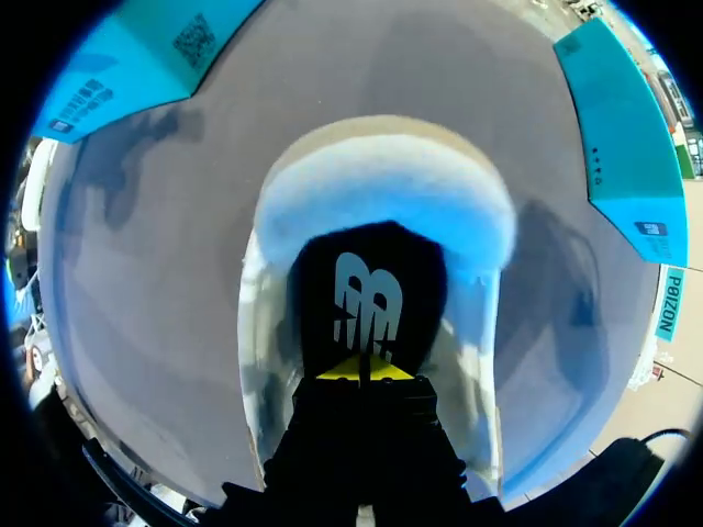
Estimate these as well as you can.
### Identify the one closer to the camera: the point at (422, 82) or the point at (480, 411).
point at (480, 411)

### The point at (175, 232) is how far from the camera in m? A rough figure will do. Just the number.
0.13

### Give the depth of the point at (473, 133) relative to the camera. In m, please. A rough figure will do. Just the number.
0.14

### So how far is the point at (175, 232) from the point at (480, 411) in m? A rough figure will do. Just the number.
0.21

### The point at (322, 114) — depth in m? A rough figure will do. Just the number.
0.13

